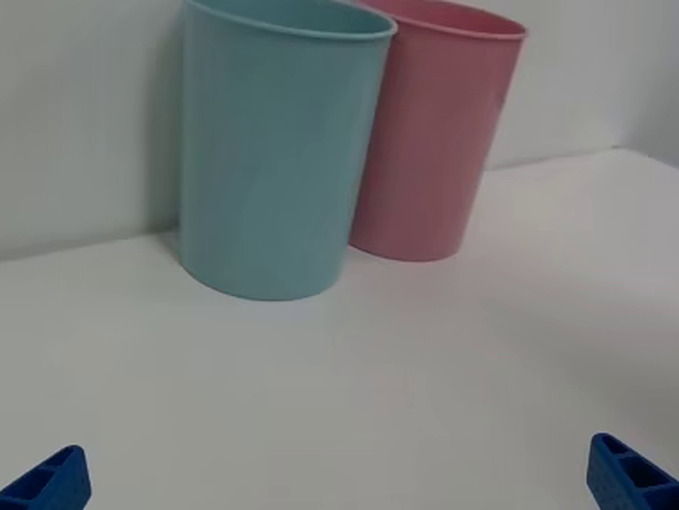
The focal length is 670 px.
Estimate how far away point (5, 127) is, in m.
0.520
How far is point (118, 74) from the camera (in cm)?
55.1
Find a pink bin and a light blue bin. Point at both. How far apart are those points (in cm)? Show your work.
Pink bin: pixel (433, 130), depth ~ 60.1 cm
Light blue bin: pixel (283, 149), depth ~ 50.1 cm
Offset in the image plane ~ 13.0 cm
Depth offset = 60.1 - 50.1 = 10.0 cm
Straight-line distance = sqrt(offset in the image plane**2 + depth offset**2) = sqrt(13.0**2 + 10.0**2) = 16.4 cm
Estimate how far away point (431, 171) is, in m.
0.624
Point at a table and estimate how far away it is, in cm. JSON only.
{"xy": [382, 471], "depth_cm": 42.7}
